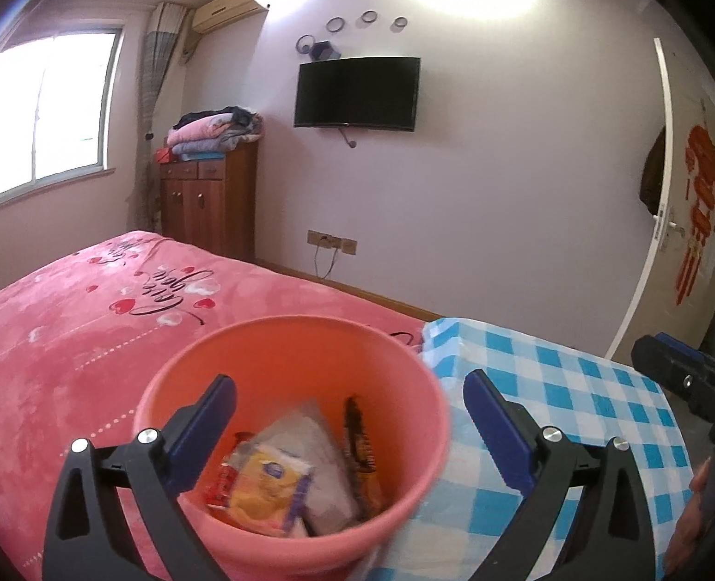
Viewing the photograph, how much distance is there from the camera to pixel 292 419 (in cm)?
24.6

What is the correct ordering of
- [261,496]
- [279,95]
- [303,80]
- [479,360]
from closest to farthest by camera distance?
1. [261,496]
2. [479,360]
3. [303,80]
4. [279,95]

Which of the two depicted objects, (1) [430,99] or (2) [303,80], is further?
(2) [303,80]

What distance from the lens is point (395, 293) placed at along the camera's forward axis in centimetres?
170.5

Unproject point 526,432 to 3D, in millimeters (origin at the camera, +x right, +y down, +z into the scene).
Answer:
(52, 43, 67)

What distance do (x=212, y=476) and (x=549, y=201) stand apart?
1.580 metres

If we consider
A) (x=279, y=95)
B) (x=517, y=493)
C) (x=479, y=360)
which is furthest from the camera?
(x=279, y=95)

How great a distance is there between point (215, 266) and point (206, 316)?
0.297 m

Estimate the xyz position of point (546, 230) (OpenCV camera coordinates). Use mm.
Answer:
(970, -310, 1202)

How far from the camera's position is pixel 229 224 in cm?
173.3

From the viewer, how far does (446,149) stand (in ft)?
4.179

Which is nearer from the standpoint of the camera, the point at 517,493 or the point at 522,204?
the point at 517,493

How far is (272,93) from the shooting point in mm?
1510

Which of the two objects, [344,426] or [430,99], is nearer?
[344,426]

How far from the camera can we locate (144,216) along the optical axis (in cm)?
193.2

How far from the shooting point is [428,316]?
1646 millimetres

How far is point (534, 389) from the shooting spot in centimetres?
37.3

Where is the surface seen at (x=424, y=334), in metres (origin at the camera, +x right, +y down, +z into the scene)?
(0.147, 0.096, 0.610)

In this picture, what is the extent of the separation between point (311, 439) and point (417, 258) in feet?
4.653

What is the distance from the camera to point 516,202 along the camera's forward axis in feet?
4.015

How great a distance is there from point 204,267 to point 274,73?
1.529m

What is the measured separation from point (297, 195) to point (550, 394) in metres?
1.727

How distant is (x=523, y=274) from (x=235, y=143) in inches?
71.73
